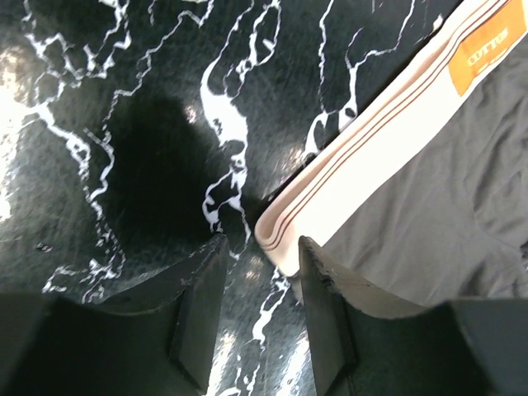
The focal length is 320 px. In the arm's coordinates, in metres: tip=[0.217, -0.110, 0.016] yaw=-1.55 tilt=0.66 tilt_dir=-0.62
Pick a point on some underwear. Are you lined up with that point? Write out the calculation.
Underwear: pixel (483, 30)
Where the gripper would land if it went straight down: (253, 234)
Error right in the image ≈ 0.123 m
Error up in the image ≈ 0.095 m
Image right, in the arm's axes = (cos(yaw), sin(yaw)) = (cos(-1.55), sin(-1.55)) = (0.021, -1.000)
Image up, in the arm's axes = (-sin(yaw), cos(yaw)) = (1.000, 0.021)
Move = error right * image right + error up * image up = 0.123 * (0.021, -1.000) + 0.095 * (1.000, 0.021) = (0.098, -0.121) m
Goal = tip + move = (0.217, -0.110) + (0.098, -0.121) = (0.315, -0.231) m
Distance to move = sqrt(0.098^2 + (-0.121)^2) = 0.156 m
Lined up (within 0.02 m)? 0.156 >= 0.02, so no
